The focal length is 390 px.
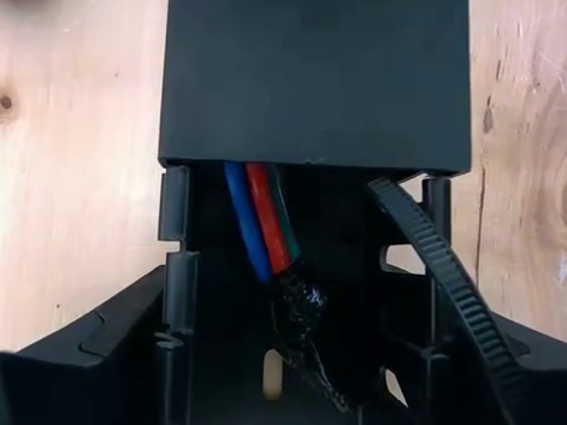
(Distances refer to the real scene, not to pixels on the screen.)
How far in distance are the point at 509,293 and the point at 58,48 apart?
14.8cm

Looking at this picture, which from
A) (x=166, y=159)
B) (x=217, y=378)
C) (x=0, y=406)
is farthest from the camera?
(x=217, y=378)

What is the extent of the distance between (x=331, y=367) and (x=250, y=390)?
0.79 inches

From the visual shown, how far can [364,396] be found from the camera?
9.4cm

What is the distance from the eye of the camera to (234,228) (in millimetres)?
91

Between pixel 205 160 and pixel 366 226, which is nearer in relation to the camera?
pixel 205 160

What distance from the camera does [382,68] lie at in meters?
0.069

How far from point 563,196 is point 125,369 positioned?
0.126m

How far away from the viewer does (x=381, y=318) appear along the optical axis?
0.096m

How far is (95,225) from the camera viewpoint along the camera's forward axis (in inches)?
4.11

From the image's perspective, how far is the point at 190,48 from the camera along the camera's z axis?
0.216ft

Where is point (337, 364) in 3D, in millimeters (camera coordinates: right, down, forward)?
(13, 36, 94)

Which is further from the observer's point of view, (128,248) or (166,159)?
(128,248)

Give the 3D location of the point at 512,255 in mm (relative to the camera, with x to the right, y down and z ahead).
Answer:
(65, 12, 117)

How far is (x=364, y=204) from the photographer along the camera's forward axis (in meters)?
0.096

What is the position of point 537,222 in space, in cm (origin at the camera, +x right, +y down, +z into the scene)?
(7.3, 0.3, 11.9)

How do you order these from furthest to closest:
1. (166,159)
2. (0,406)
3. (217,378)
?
(217,378)
(166,159)
(0,406)

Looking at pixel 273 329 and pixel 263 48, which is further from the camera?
pixel 273 329

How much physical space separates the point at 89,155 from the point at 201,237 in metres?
0.045

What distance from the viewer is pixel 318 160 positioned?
6.7 cm

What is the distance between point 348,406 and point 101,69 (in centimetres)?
11.2

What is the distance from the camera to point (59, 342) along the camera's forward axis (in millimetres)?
59
